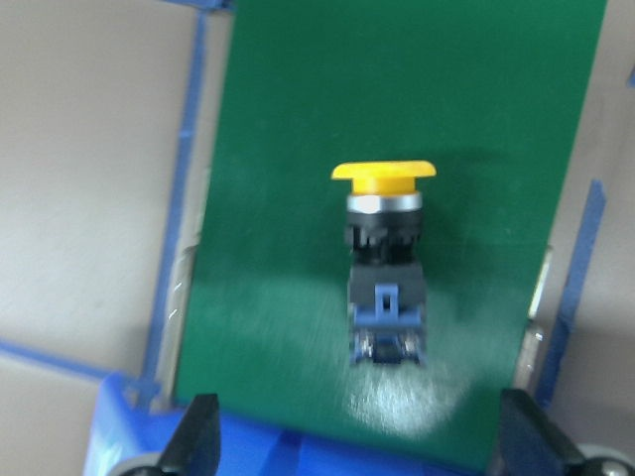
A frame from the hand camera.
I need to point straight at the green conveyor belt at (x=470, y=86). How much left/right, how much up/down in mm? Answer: Just 68 mm to the right and 130 mm up.
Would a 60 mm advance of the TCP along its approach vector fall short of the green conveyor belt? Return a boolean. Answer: true
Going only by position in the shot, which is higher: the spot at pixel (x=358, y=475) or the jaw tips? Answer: The jaw tips are higher in the shot.
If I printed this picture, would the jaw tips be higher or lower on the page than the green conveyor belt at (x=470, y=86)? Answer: The jaw tips are lower in the picture.
